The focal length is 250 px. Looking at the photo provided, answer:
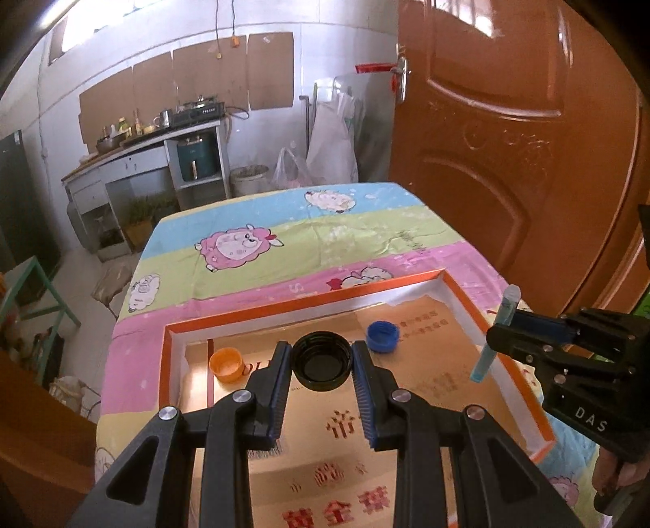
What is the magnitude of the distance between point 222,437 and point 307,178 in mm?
1296

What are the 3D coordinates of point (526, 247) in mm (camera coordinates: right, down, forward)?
(484, -87, 442)

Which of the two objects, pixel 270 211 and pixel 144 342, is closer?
pixel 144 342

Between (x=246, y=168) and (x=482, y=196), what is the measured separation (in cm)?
162.1

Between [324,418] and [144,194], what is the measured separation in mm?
1969

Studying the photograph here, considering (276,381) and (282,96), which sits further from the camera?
(282,96)

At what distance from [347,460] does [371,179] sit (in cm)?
149.0

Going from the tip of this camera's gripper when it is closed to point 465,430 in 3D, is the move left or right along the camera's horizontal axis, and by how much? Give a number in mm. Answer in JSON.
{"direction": "right", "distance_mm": 42}

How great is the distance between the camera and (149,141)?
3.205 ft

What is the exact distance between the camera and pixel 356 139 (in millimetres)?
1330

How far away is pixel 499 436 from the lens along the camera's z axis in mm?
46

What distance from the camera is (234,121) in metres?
1.435

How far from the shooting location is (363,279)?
0.294 metres

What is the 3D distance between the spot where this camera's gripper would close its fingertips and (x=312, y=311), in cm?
11.0

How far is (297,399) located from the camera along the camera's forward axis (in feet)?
0.603

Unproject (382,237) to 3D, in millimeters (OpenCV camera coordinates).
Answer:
(90, -69, 361)

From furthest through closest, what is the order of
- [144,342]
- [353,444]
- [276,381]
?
[144,342], [353,444], [276,381]

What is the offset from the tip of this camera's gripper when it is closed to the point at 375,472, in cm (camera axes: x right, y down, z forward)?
(3.8, 10.3, 1.0)

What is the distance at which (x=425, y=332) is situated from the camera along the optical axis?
230mm

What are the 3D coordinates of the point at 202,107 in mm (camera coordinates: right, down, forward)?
(-665, -974, 1003)

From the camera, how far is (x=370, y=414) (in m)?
0.070

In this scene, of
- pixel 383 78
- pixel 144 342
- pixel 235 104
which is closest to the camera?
pixel 144 342

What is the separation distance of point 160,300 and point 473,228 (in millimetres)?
741

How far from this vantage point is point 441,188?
0.690 m

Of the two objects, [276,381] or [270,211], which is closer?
[276,381]

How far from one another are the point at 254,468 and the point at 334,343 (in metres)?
0.121

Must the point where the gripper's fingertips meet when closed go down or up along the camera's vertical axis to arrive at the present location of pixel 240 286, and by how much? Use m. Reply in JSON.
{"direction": "up", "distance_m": 0.032}
